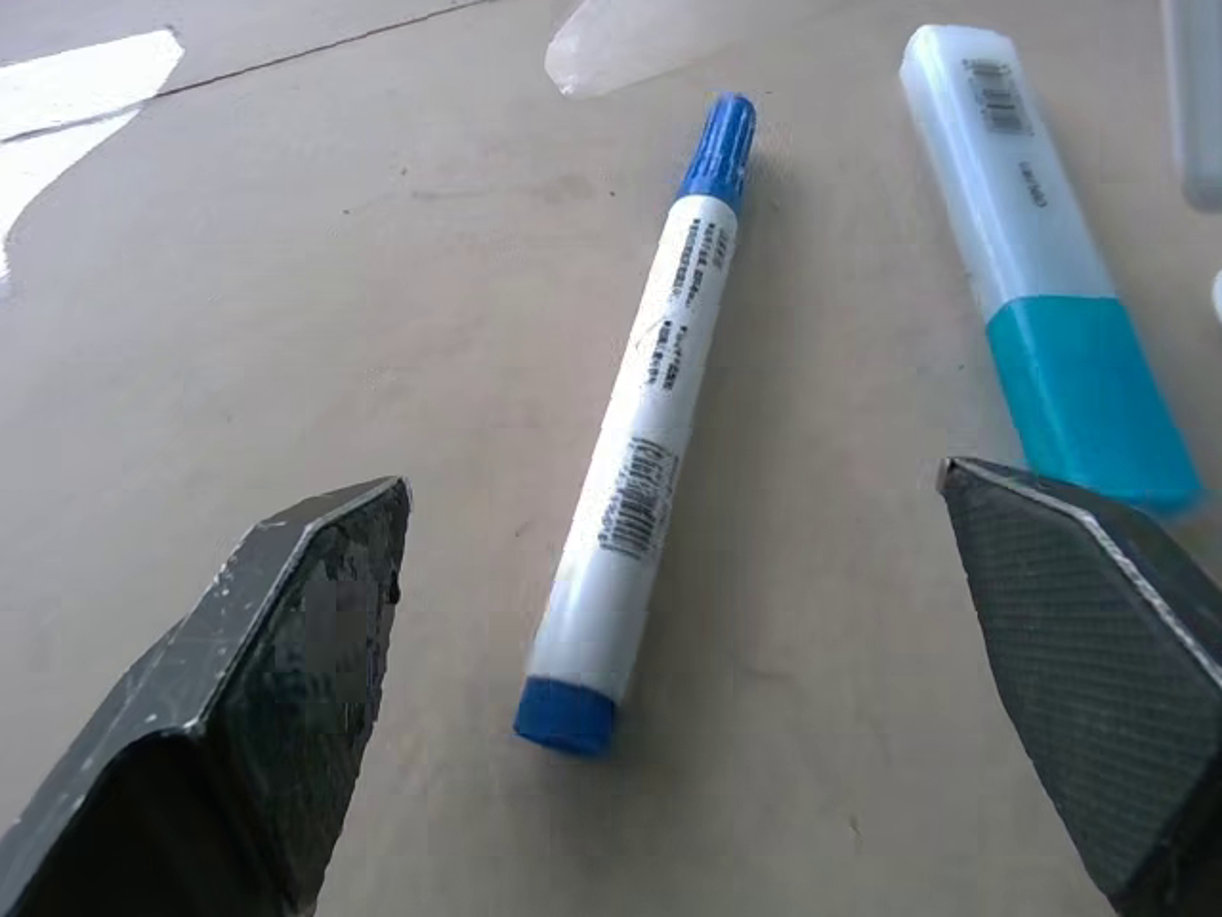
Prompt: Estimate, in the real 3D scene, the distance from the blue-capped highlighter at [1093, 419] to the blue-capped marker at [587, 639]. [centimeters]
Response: 8.8

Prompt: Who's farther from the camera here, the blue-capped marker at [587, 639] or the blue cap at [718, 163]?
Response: blue cap

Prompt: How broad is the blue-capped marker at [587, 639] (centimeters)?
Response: 1.3

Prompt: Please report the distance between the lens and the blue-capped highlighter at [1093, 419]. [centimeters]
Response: 12.0

